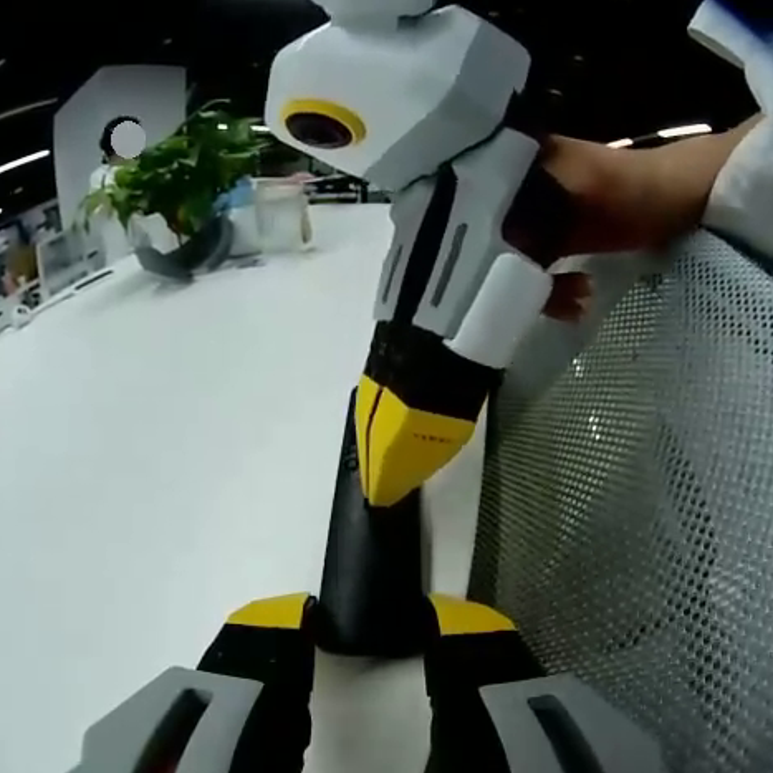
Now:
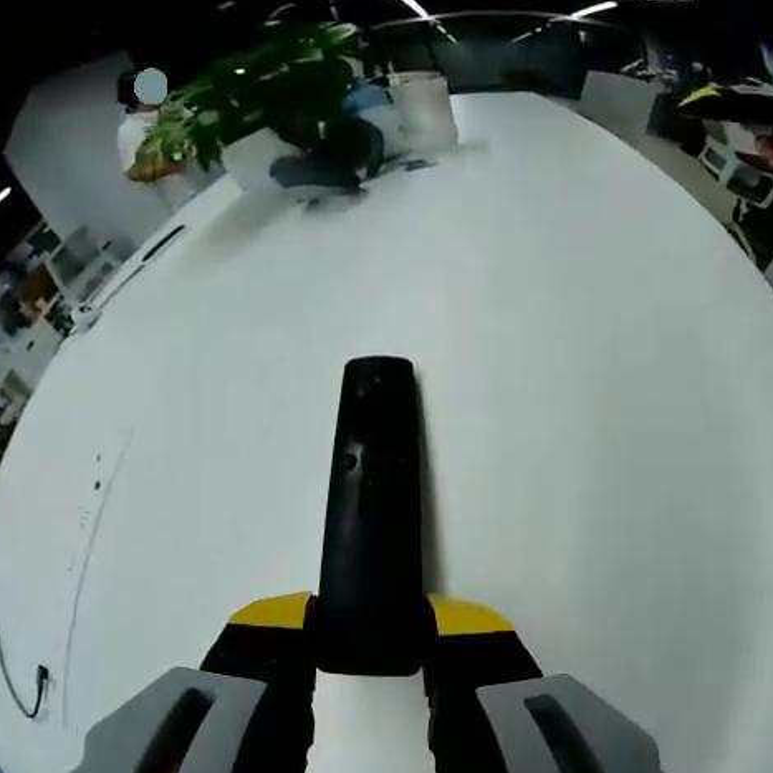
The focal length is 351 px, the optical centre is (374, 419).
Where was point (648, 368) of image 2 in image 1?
[171, 434]
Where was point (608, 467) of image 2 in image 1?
[85, 484]
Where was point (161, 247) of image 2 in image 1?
[91, 283]
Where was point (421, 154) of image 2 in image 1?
[268, 255]
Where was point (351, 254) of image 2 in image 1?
[130, 329]
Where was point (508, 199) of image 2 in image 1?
[257, 300]
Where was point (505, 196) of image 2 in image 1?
[259, 297]
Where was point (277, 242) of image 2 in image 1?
[120, 309]
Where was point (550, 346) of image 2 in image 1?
[132, 408]
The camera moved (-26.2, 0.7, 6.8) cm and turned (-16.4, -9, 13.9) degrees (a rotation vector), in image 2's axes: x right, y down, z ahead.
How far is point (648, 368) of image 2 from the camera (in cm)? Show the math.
In image 1: (171, 434)
Lens distortion: too large to triangulate
Depth by eye ≈ 15.6 cm
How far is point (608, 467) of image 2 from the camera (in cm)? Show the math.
In image 1: (85, 484)
Lens distortion: too large to triangulate
Depth by eye ≈ 13.9 cm
